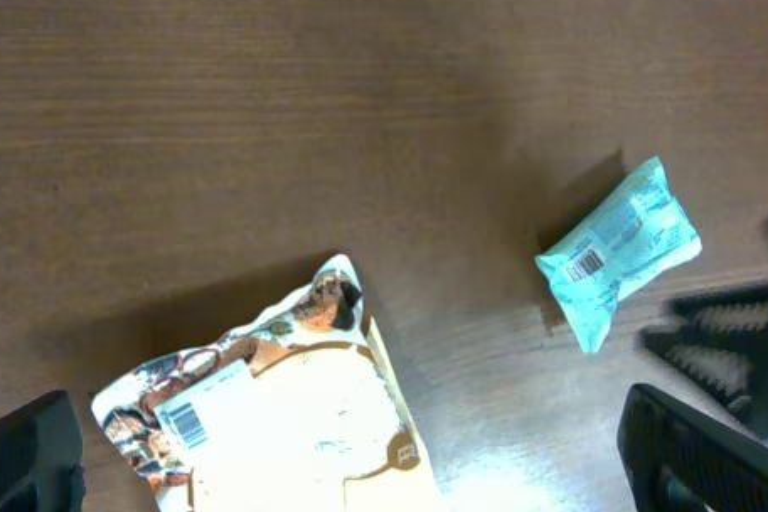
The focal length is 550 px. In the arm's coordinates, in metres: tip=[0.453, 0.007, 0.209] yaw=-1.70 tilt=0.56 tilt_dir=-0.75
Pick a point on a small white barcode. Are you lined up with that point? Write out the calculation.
Small white barcode: at (186, 418)
Going straight down, the gripper lands at: (216, 280)
Gap right in the picture ≈ -0.017 m
Gap up in the picture ≈ -0.066 m
Picture right, in the arm's axes = (cos(yaw), sin(yaw)) = (cos(-1.70), sin(-1.70)) = (-0.129, -0.992)
Picture up, in the arm's axes = (-sin(yaw), cos(yaw)) = (0.992, -0.129)
Move = gap right · picture right + gap up · picture up = -0.017 · (-0.129, -0.992) + (-0.066) · (0.992, -0.129) = (-0.063, 0.025) m
Target = tip + move = (0.453, 0.007) + (-0.063, 0.025) = (0.390, 0.032) m
Distance to move = √((-0.063)² + 0.025²) = 0.068 m
Lined up (within 0.02 m)? 0.068 ≥ 0.02, so no
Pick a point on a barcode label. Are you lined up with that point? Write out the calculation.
Barcode label: at (590, 260)
Going straight down, the gripper lands at: (216, 280)
Gap right in the picture ≈ 0.246 m
Gap up in the picture ≈ 0.009 m
Picture right, in the arm's axes = (cos(yaw), sin(yaw)) = (cos(-1.70), sin(-1.70)) = (-0.129, -0.992)
Picture up, in the arm's axes = (-sin(yaw), cos(yaw)) = (0.992, -0.129)
Move = gap right · picture right + gap up · picture up = 0.246 · (-0.129, -0.992) + 0.009 · (0.992, -0.129) = (-0.023, -0.245) m
Target = tip + move = (0.453, 0.007) + (-0.023, -0.245) = (0.430, -0.238) m
Distance to move = √((-0.023)² + (-0.245)²) = 0.246 m
Lined up (within 0.02 m)? 0.246 ≥ 0.02, so no
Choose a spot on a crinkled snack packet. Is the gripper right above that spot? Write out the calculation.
Crinkled snack packet: at (634, 240)
Going straight down, the gripper lands at: (216, 280)
Gap right in the picture ≈ 0.278 m
Gap up in the picture ≈ 0.023 m
Picture right, in the arm's axes = (cos(yaw), sin(yaw)) = (cos(-1.70), sin(-1.70)) = (-0.129, -0.992)
Picture up, in the arm's axes = (-sin(yaw), cos(yaw)) = (0.992, -0.129)
Move = gap right · picture right + gap up · picture up = 0.278 · (-0.129, -0.992) + 0.023 · (0.992, -0.129) = (-0.013, -0.279) m
Target = tip + move = (0.453, 0.007) + (-0.013, -0.279) = (0.440, -0.272) m
Distance to move = √((-0.013)² + (-0.279)²) = 0.279 m
Lined up (within 0.02 m)? 0.279 ≥ 0.02, so no
